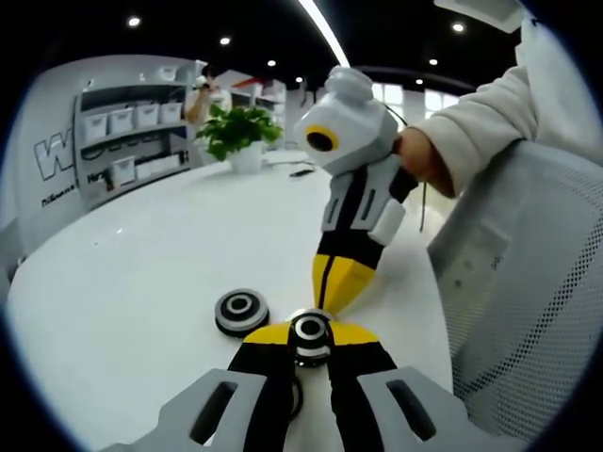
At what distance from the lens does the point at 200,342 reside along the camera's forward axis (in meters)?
0.12

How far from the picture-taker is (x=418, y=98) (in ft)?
12.51

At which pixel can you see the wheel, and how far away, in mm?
(311, 330), 118 mm

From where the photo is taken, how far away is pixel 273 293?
178 millimetres

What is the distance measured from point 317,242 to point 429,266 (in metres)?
0.15

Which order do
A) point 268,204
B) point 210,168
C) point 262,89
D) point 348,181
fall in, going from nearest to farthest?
1. point 348,181
2. point 268,204
3. point 210,168
4. point 262,89

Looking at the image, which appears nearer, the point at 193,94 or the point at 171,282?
the point at 171,282

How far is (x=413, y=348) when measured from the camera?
116 millimetres

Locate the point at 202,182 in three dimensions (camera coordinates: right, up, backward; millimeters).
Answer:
(-399, 183, -669)

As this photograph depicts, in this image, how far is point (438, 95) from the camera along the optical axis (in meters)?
3.54

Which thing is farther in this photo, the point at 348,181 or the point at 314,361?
the point at 348,181

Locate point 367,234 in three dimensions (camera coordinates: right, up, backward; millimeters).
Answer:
(43, -3, -138)

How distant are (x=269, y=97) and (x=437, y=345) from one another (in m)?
4.47

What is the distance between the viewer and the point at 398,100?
13.278 ft

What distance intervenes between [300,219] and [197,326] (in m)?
0.23

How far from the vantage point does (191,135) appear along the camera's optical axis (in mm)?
1846

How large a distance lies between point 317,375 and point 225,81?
431.4cm

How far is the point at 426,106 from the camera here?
383.5 cm
